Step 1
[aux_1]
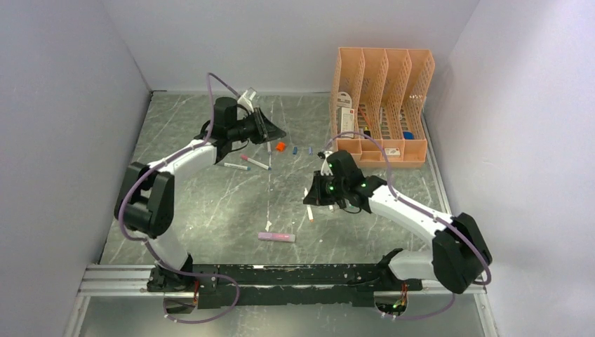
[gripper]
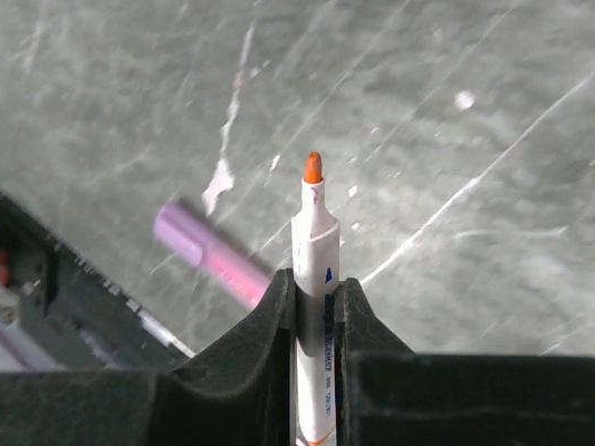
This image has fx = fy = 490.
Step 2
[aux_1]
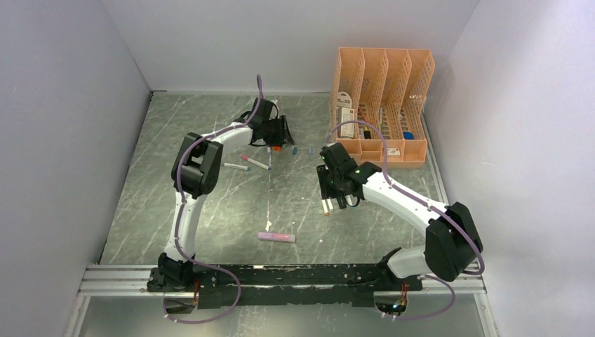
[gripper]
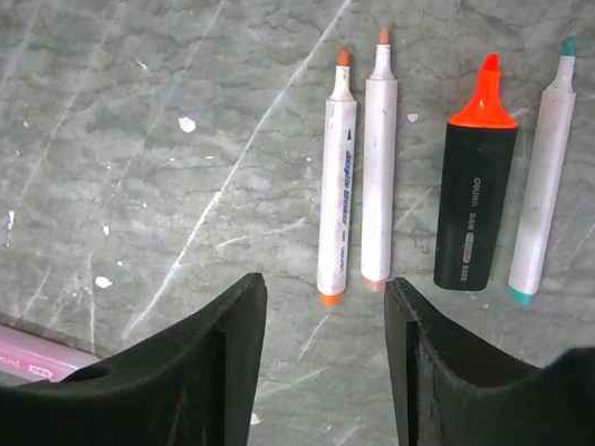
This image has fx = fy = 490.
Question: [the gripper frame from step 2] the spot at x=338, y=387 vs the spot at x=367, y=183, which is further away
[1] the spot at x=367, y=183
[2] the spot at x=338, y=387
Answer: [2]

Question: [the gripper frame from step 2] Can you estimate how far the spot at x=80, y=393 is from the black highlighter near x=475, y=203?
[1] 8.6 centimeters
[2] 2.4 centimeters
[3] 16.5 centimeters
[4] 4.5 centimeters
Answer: [3]

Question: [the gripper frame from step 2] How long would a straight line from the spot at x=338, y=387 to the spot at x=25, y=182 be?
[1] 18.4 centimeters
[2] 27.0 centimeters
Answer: [1]

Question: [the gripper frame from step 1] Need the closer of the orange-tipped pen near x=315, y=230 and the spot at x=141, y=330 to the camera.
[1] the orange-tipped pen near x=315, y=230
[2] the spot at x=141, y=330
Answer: [1]

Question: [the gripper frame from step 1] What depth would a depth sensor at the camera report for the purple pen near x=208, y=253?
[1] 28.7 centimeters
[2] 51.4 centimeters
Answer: [1]

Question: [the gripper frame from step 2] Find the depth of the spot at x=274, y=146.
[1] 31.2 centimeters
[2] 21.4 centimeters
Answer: [2]

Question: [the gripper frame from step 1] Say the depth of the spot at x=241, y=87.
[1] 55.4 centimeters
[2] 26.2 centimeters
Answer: [2]

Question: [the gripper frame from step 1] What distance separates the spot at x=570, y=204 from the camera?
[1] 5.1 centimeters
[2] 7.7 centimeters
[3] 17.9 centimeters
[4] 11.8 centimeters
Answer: [3]

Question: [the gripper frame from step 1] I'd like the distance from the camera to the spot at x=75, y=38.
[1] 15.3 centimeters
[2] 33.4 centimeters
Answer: [2]

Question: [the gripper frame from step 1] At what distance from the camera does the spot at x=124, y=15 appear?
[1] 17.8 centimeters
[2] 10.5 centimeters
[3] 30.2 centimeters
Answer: [3]

